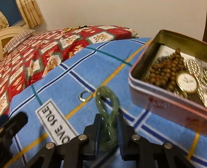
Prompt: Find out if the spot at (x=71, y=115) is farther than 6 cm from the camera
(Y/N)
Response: Y.

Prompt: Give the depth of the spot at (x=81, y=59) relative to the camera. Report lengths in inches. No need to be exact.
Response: Depth: 8 in.

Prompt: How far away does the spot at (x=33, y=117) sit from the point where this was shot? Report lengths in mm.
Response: Close to 137 mm.

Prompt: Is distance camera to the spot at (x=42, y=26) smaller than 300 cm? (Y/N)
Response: Y.

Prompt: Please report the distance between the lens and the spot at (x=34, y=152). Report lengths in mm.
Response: Maybe 100 mm.

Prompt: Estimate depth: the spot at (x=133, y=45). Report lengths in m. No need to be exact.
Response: Looks like 0.21 m.

